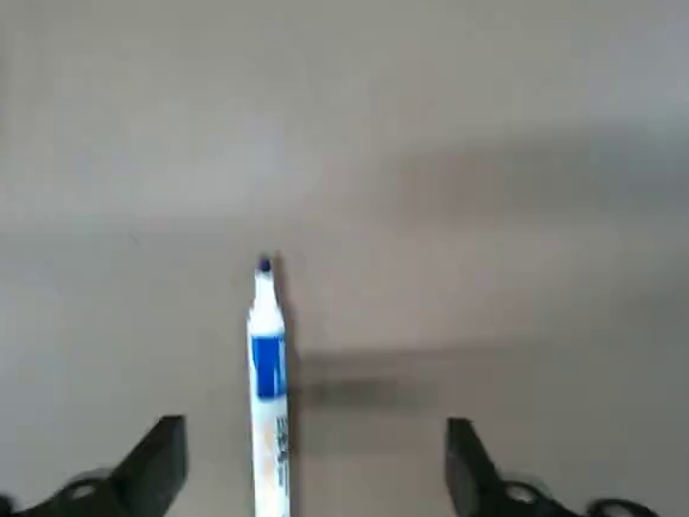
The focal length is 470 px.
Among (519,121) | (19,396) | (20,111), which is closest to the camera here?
(519,121)

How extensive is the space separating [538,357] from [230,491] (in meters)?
0.150

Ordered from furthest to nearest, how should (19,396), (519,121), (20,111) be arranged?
(19,396) > (20,111) > (519,121)

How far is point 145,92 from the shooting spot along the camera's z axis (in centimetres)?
18.8

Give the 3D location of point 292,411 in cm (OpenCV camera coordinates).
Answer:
(-2.3, 6.7, 20.0)

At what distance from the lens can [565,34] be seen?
162 mm

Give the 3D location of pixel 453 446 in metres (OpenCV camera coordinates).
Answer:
(0.030, 0.051, 0.124)

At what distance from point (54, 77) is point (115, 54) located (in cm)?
3.0

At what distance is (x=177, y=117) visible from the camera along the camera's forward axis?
18.8cm

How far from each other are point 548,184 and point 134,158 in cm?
16.4

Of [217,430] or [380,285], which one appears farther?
[217,430]

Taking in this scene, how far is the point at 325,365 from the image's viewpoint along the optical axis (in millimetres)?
194

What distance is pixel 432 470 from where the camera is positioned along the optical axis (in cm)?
19.5

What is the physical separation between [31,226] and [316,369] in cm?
14.2

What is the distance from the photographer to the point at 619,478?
18.3 cm

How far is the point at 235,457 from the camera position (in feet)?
0.683

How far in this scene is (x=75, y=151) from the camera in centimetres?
19.7

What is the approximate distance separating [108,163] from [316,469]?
160 mm

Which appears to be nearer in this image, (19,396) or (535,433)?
(535,433)

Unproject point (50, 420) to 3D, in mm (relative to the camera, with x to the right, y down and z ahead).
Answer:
(-143, 79, 221)

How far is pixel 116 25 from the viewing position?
186 millimetres

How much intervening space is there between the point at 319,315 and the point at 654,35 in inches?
6.08
